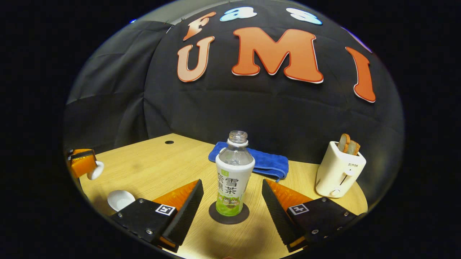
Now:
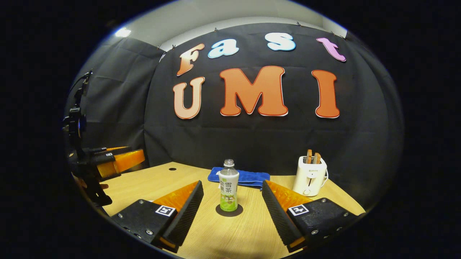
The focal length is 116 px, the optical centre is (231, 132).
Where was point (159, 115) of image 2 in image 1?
[160, 81]
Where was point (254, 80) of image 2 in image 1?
[278, 38]
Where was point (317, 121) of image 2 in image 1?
[355, 100]
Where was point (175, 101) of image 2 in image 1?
[179, 64]
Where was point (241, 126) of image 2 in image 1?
[258, 90]
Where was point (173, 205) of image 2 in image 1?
on the gripper
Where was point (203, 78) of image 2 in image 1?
[212, 37]
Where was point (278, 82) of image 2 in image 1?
[309, 45]
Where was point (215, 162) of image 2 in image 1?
[222, 135]
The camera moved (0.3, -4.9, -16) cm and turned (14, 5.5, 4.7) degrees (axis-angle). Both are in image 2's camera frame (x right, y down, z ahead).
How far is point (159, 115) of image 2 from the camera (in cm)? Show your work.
Match in image 1: (160, 81)
Lens distortion: too large to triangulate
Depth by eye ≈ 84.9 cm
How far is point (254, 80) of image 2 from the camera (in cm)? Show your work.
Match in image 1: (278, 38)
Lens distortion: too large to triangulate
Depth by eye ≈ 56.1 cm
